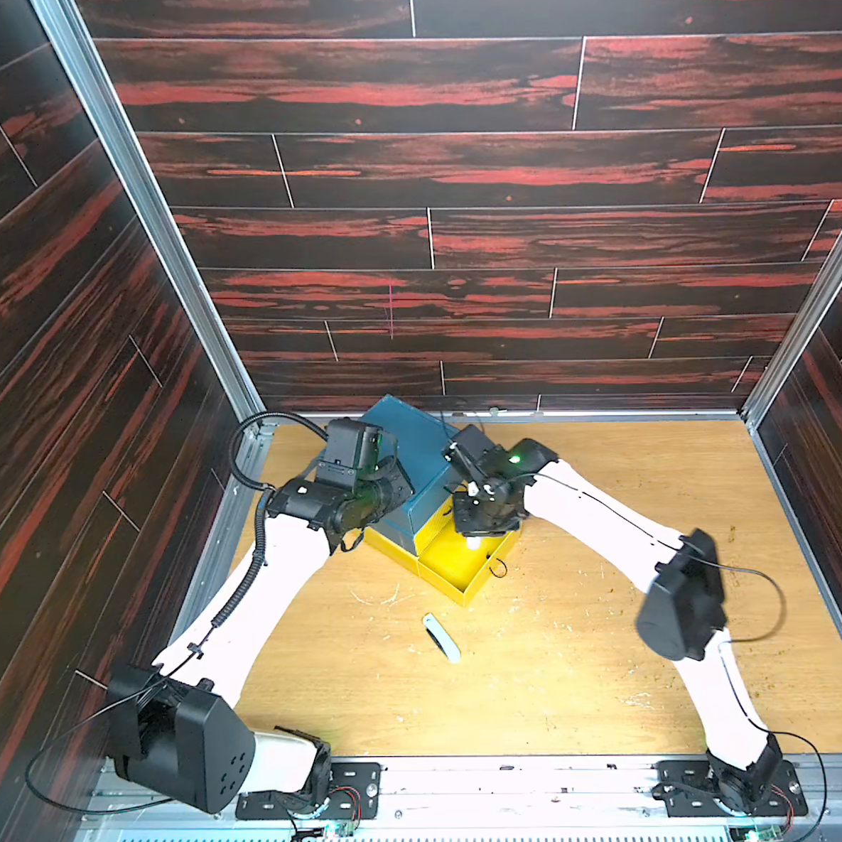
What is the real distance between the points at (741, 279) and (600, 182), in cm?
34.6
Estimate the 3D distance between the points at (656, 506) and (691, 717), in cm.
41.1
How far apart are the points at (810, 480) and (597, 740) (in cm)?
67.7
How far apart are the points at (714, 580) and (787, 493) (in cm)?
71.9
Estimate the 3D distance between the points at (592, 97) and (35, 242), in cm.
77.8
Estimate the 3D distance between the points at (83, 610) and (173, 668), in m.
0.441
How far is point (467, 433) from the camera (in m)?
0.709
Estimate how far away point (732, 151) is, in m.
0.807
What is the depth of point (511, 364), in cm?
114.7
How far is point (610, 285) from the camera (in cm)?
97.8
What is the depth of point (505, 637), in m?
0.901
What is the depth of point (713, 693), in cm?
59.6
